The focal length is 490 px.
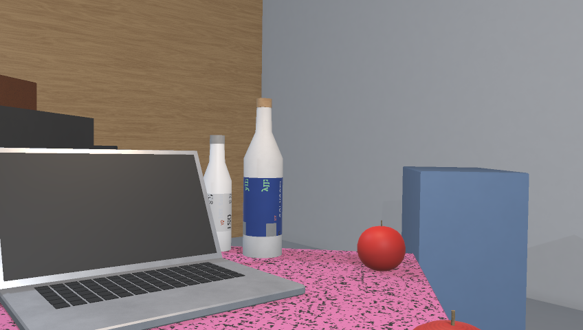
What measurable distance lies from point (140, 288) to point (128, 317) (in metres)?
0.117

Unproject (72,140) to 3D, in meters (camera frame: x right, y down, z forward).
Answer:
(-0.447, -0.050, 1.004)

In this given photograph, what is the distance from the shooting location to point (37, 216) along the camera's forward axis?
2.346ft

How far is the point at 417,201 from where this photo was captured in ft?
5.464

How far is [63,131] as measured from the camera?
0.973 m

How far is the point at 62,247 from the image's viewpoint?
2.350ft

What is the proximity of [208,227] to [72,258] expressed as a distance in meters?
0.234

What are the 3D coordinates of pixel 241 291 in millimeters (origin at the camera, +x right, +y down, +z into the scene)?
(-66, 168, 651)

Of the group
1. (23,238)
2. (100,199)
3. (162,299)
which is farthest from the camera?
(100,199)

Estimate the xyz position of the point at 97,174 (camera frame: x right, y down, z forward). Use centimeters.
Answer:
(-31.4, 1.6, 79.7)

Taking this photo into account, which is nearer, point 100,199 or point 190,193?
point 100,199

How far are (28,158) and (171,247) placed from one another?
0.257 metres

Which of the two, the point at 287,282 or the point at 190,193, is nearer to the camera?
the point at 287,282

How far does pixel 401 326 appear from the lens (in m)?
0.563

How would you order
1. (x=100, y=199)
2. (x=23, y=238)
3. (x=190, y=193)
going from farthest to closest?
(x=190, y=193), (x=100, y=199), (x=23, y=238)

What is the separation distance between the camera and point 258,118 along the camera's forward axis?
0.939m

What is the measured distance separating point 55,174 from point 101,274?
171 mm

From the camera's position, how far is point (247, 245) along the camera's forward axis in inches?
36.57

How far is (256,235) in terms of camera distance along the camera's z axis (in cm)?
91.9

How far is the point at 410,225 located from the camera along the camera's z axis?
6.230 feet

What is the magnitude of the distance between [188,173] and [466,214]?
102.3 cm

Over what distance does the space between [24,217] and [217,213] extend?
35.6 cm

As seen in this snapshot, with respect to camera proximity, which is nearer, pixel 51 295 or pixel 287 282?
pixel 51 295
